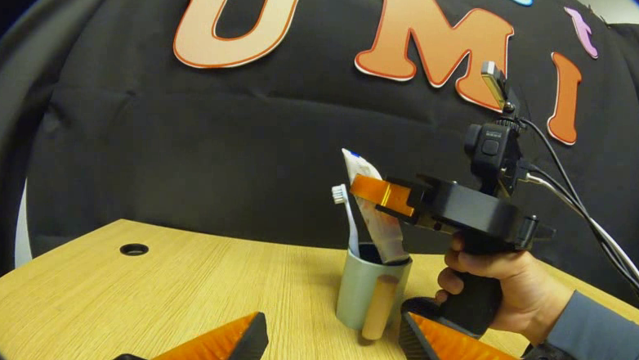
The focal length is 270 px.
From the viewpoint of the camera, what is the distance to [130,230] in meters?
0.466

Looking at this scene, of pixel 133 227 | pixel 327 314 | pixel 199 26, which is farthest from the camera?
pixel 133 227

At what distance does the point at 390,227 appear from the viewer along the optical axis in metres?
0.267

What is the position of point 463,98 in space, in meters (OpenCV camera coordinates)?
(0.307, -0.209, 0.481)

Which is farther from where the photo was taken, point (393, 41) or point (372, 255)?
point (393, 41)

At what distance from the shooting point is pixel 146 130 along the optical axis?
46.7 centimetres

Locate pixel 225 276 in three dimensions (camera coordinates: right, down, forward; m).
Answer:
(-0.153, 0.171, 0.374)

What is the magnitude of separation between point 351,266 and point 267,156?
300 mm

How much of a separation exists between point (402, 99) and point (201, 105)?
0.396m

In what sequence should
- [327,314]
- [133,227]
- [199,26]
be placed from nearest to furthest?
[327,314]
[199,26]
[133,227]

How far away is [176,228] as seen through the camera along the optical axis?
1.719 ft

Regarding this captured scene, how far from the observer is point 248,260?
0.441 meters

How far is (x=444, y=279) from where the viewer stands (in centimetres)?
19.3

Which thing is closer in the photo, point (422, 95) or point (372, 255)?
point (372, 255)

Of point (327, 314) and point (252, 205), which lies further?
point (252, 205)

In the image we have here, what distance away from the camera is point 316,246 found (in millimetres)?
547

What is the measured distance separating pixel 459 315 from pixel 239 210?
45.6cm

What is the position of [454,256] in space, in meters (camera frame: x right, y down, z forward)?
(0.114, 0.071, 0.190)

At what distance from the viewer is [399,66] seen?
1.514ft

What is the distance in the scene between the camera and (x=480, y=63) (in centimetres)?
45.6

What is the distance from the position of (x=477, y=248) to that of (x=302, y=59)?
457 millimetres

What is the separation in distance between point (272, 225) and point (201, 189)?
174mm

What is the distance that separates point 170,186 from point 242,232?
0.198m
